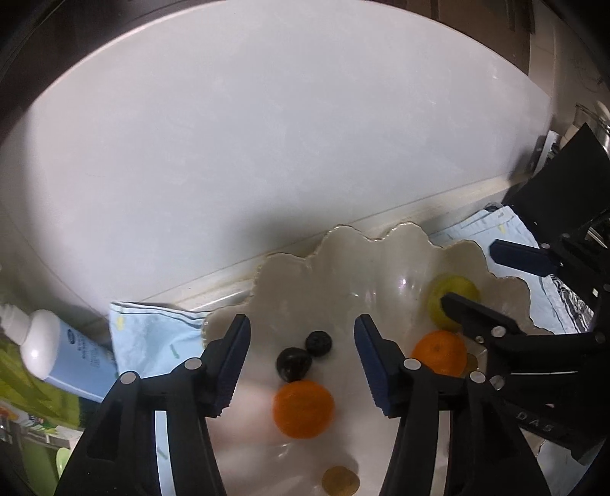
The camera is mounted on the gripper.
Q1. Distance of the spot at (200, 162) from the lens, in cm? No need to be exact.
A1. ~12 cm

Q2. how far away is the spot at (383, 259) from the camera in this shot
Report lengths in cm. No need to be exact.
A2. ~19 cm

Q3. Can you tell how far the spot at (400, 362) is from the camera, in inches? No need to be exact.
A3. ~3 in

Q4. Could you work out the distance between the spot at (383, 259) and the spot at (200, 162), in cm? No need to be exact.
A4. ~16 cm

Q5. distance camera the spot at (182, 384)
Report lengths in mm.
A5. ~63 mm

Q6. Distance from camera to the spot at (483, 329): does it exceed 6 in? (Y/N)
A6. N

